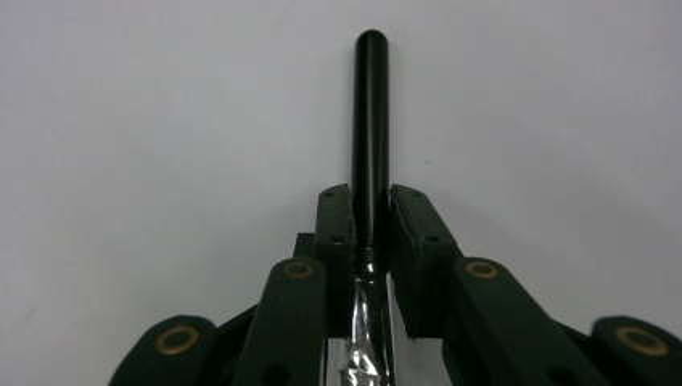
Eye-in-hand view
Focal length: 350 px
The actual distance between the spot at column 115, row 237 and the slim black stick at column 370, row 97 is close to 3.6 inches.
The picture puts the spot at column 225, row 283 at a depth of 4.3 inches.
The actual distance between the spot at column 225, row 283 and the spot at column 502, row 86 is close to 4.6 inches.
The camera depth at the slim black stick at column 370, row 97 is 3.7 inches.
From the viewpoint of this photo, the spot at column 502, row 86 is 4.9 inches away.
